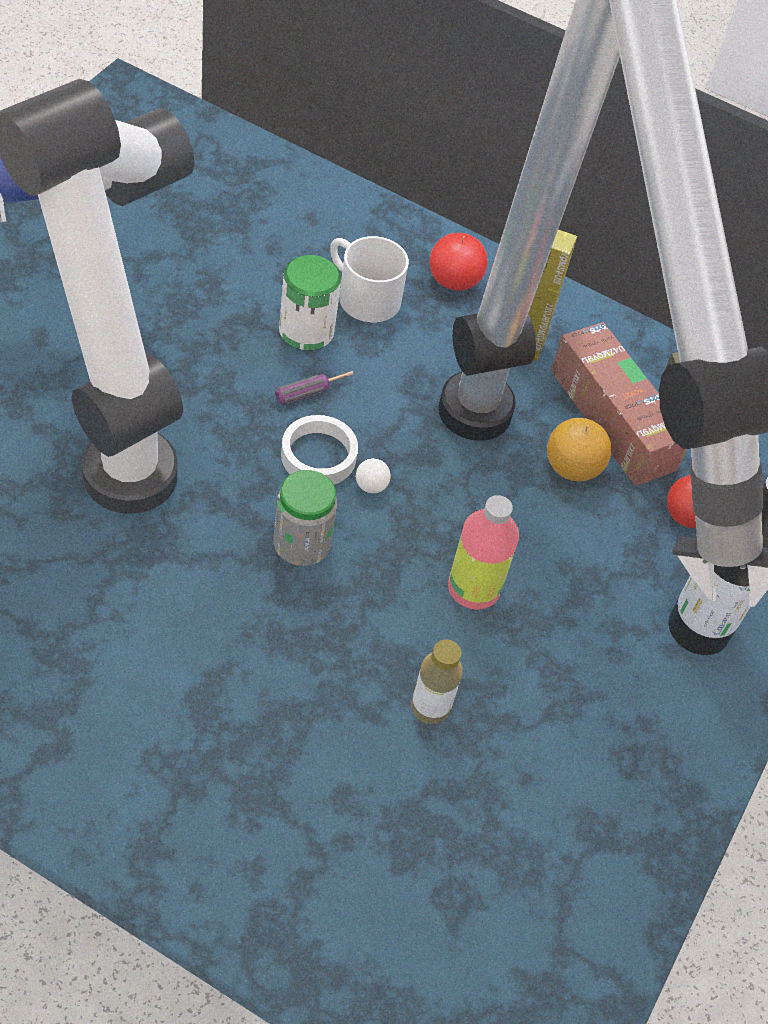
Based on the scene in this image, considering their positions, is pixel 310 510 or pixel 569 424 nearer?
pixel 310 510

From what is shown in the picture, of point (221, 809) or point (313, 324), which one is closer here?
point (221, 809)

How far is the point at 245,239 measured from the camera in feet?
6.588

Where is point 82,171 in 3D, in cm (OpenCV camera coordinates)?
(-30.0, -33.9, 142.2)

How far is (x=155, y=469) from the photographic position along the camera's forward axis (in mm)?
1711

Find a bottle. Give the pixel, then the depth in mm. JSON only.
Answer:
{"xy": [437, 683], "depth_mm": 1524}

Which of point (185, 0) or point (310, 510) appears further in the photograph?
point (185, 0)

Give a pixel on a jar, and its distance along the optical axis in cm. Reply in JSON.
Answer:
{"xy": [305, 517], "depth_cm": 161.6}

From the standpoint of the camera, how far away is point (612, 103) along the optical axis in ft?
6.896

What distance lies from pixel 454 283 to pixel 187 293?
0.364 meters

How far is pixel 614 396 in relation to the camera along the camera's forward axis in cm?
181.9

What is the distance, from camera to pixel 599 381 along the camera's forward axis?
1831mm

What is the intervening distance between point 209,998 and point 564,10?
2.590 meters

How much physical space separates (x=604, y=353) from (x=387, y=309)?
299 mm

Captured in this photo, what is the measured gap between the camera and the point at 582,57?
135.2cm

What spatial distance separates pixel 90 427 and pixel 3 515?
0.547 feet

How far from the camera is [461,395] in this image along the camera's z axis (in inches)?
71.72

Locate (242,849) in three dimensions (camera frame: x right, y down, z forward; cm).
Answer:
(-14.7, 35.0, 148.2)

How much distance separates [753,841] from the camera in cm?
231.1
